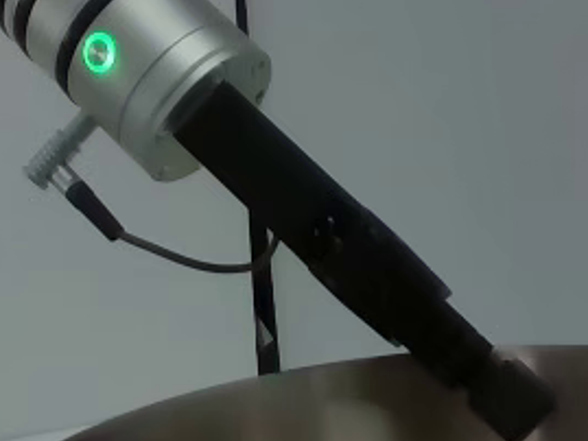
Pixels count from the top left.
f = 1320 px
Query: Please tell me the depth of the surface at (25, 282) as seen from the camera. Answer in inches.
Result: 35.5
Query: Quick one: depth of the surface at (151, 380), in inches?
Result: 37.9
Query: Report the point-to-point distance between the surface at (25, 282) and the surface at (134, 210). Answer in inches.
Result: 3.8
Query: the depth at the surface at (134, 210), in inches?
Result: 37.3
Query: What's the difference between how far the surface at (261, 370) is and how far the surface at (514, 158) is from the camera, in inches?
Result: 9.3
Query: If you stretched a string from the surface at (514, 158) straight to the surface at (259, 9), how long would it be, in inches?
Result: 10.8
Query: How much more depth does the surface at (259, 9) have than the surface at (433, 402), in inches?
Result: 21.5
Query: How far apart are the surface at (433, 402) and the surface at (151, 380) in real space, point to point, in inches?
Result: 22.0
